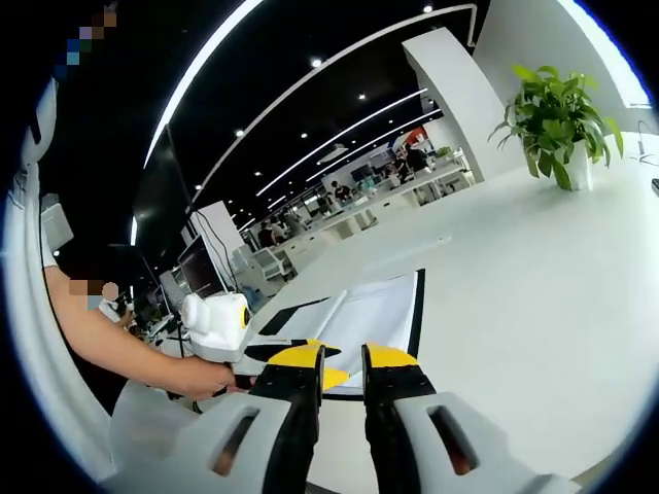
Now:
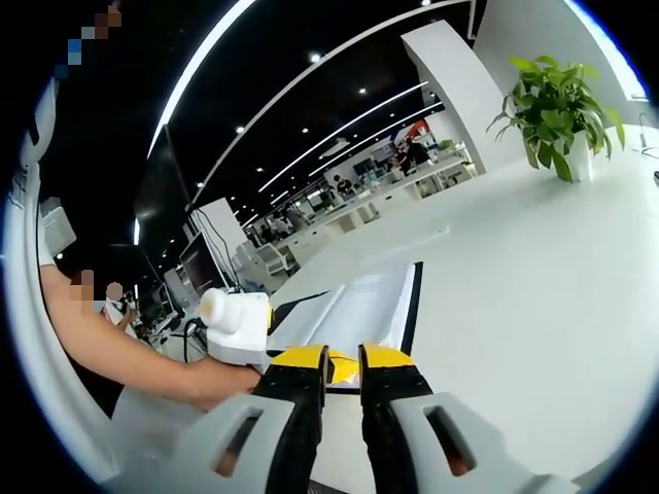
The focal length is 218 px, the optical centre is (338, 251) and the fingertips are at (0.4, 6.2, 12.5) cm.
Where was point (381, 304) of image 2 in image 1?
[385, 310]
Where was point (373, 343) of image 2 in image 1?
[376, 343]
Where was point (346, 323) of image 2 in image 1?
[350, 329]
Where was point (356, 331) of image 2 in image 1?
[361, 337]
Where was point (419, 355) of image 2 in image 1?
[425, 360]
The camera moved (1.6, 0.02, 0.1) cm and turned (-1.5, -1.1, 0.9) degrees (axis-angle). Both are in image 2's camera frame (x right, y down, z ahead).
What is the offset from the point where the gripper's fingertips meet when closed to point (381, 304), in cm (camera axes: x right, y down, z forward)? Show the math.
Same point in image 1: (385, 310)
Lens distortion: small
With the camera's turn undone = (385, 310) rotated by (1.5, 1.1, -0.9) degrees = (390, 303)
Parallax in x = 390 - 381 = 9 px, too small to triangulate
Depth ≈ 37.9 cm
Right of the camera ≈ 7.6 cm
Down from the camera ≈ 9.5 cm
Offset = (right, down, depth) - fingertips = (7.6, 9.5, 37.9) - (0.4, 6.2, 12.5) = (7.2, 3.3, 25.4) cm
If I closed now, would that point be between the fingertips? no
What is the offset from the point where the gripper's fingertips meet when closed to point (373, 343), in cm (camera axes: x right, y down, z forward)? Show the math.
Same point in image 1: (376, 343)
Lens distortion: too large to triangulate
Depth ≈ 28.4 cm
Right of the camera ≈ 4.8 cm
Down from the camera ≈ 12.9 cm
Offset = (right, down, depth) - fingertips = (4.8, 12.9, 28.4) - (0.4, 6.2, 12.5) = (4.4, 6.7, 15.9) cm
If I closed now, would that point be between the fingertips? no
